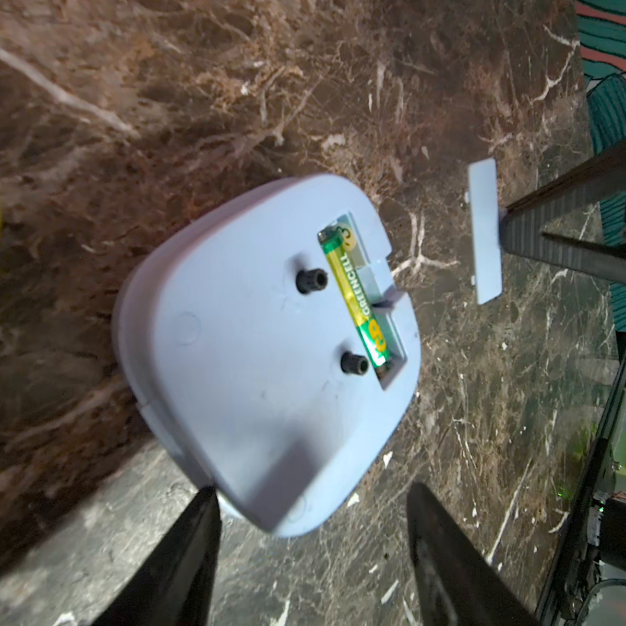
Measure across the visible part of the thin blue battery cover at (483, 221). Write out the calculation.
True size ≈ 5.8 cm
Edges: (480, 160), (489, 300)
Size in pixels = √((489 - 480)² + (300 - 160)²) = 140 px
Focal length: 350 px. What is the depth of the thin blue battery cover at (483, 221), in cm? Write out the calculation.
Depth = focal length × true size / size in pixels = 350 × 5.8 / 140 = 14.5 cm
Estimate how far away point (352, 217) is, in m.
0.12
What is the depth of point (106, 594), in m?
0.10
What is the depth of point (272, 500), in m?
0.10
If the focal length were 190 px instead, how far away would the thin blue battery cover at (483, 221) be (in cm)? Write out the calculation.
Depth = focal length × true size / size in pixels = 190 × 5.8 / 140 = 7.9 cm
